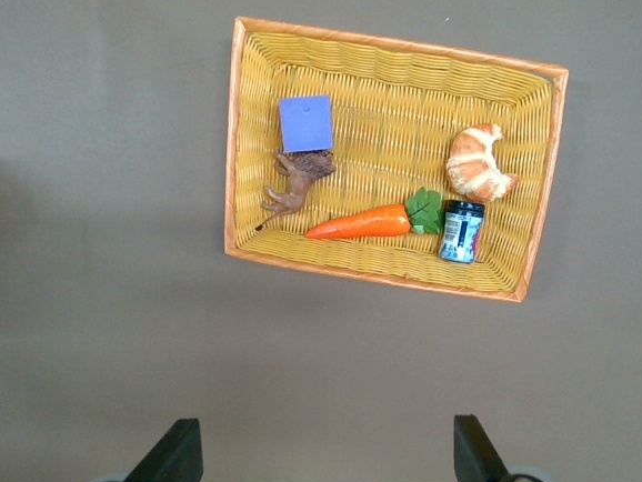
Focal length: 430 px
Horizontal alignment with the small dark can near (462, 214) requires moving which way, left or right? Right
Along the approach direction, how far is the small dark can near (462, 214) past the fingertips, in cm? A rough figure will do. 39 cm
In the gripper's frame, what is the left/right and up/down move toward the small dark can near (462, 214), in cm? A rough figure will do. Right 15 cm and up 8 cm
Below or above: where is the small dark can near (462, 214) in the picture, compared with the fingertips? Above
